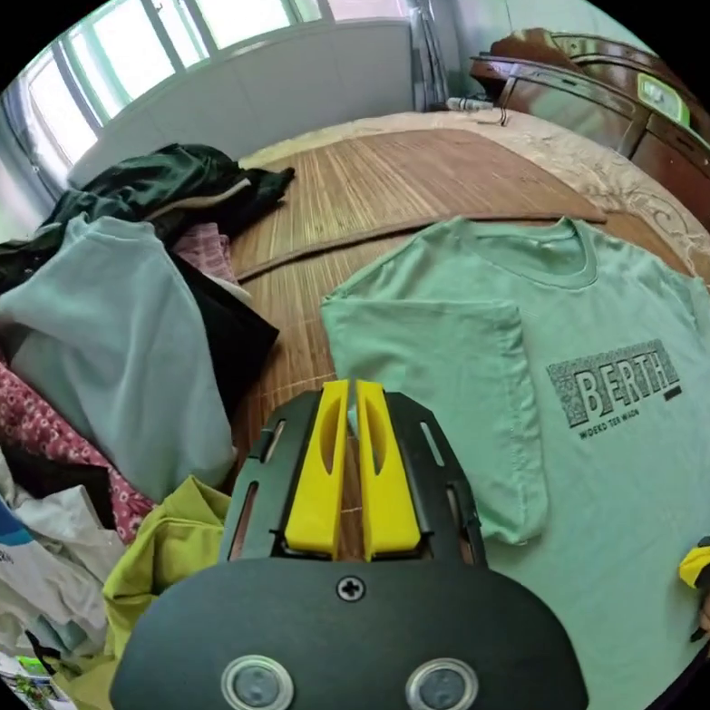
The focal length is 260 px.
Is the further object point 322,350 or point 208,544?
point 322,350

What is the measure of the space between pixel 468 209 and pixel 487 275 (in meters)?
0.180

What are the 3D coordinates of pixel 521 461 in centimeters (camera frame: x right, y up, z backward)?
(15.1, -9.0, -18.6)

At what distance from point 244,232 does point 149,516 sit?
0.536 m

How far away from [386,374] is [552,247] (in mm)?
343

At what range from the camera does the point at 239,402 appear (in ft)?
0.930

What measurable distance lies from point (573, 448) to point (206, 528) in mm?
351

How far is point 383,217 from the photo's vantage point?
411 mm

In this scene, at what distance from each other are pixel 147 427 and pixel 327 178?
0.662 metres

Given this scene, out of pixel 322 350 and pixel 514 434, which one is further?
pixel 322 350

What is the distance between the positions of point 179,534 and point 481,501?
262 millimetres

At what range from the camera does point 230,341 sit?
0.256 m

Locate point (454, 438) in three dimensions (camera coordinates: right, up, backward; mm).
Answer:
(90, -73, -210)

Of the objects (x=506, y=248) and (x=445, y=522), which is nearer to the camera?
(x=445, y=522)

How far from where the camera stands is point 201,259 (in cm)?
38.0

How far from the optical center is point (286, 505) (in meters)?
0.063

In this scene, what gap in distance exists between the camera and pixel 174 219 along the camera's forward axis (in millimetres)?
368

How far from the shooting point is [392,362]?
0.269 metres

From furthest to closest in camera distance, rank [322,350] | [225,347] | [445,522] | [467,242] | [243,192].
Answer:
[243,192]
[467,242]
[322,350]
[225,347]
[445,522]

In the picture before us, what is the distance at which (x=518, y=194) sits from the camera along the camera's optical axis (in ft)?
1.380

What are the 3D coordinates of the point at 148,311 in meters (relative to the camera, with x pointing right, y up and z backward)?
(-0.207, 0.050, -0.207)

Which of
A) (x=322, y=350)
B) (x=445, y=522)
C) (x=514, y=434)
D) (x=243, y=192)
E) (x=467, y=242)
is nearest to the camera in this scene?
(x=445, y=522)

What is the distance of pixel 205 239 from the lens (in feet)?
1.327
